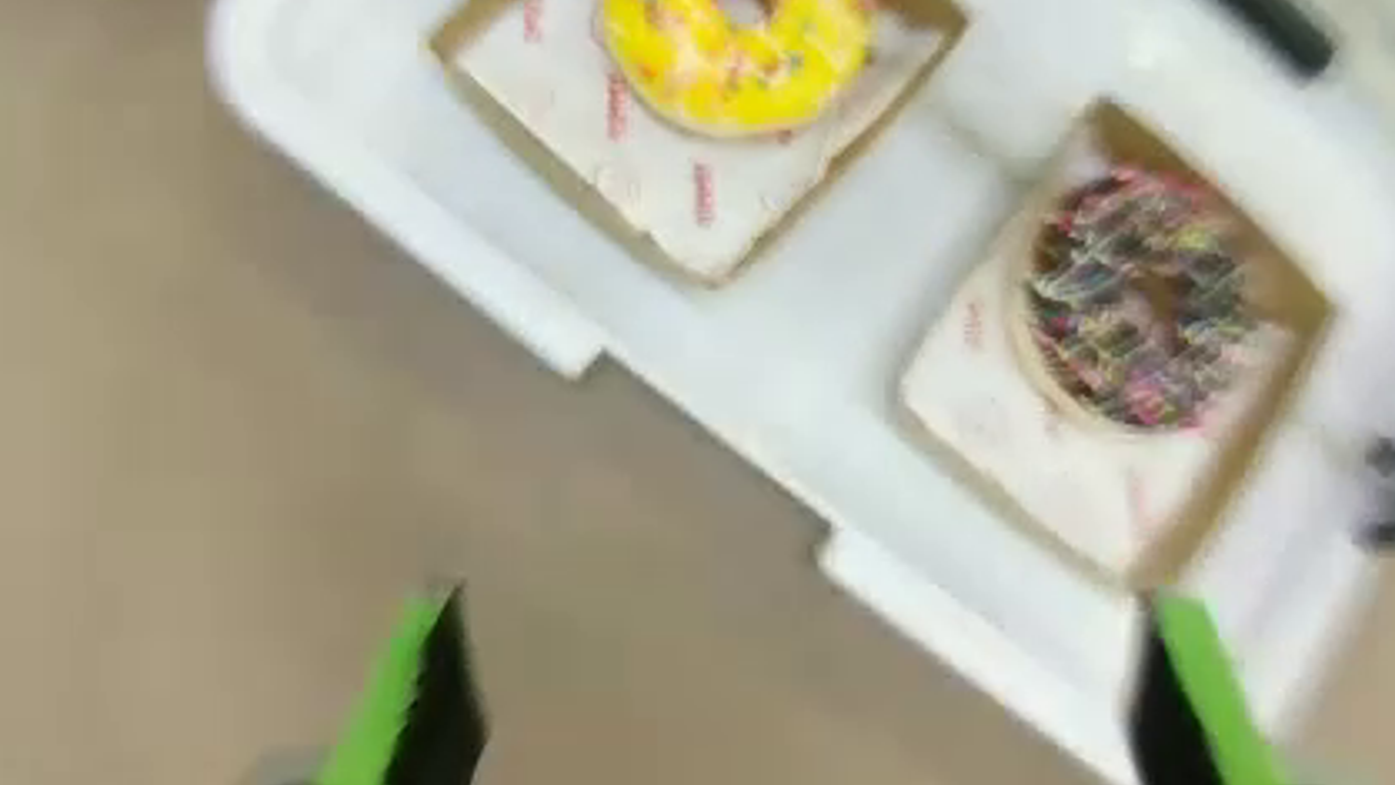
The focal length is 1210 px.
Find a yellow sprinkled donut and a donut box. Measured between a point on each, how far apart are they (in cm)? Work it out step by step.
Yellow sprinkled donut: pixel (719, 78), depth ≈ 39.7 cm
Donut box: pixel (1112, 496), depth ≈ 42.6 cm
Difference across the image ≈ 20.5 cm
Depth difference = 42.6 − 39.7 = 2.9 cm
Total distance = √(difference across the image² + depth difference²) = √(20.5² + 2.9²) = 20.7 cm
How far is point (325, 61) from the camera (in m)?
0.402
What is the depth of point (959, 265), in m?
0.432
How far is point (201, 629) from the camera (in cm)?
37.2
